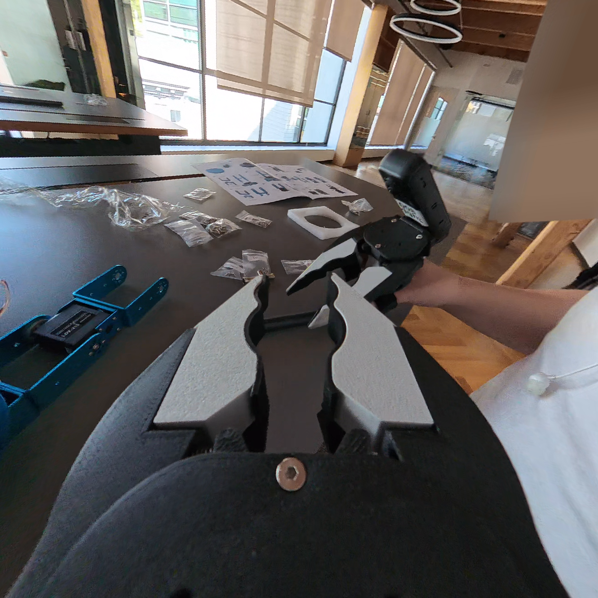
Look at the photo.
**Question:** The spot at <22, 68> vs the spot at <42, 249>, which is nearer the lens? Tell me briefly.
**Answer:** I'd say the spot at <42, 249>.

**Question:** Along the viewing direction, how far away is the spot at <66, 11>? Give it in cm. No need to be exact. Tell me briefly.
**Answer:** 217 cm or so.

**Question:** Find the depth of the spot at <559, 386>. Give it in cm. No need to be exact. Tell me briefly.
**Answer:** I'd estimate 19 cm.

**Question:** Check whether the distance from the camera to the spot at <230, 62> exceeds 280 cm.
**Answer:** yes

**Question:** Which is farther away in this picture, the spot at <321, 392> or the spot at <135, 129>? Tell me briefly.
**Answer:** Probably the spot at <135, 129>.

